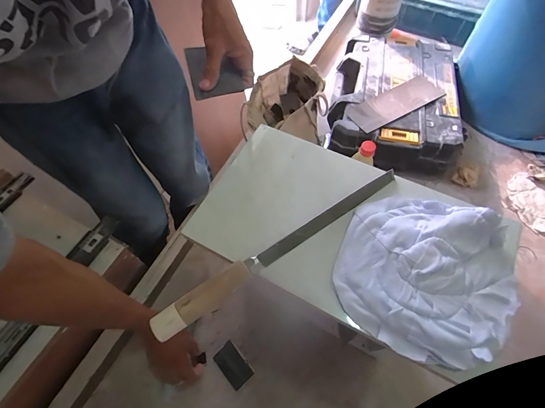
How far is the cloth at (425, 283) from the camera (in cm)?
30.3
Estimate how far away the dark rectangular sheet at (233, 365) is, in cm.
56.8
